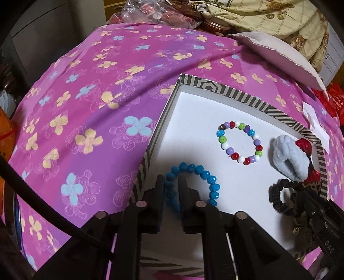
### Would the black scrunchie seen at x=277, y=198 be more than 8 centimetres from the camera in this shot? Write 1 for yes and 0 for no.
1

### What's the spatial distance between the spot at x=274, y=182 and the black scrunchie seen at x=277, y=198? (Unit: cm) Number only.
2.6

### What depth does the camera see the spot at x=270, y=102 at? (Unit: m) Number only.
0.222

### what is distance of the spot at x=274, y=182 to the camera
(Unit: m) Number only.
0.146

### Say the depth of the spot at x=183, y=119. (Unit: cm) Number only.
17.8

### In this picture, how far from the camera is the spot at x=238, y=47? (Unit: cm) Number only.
31.9

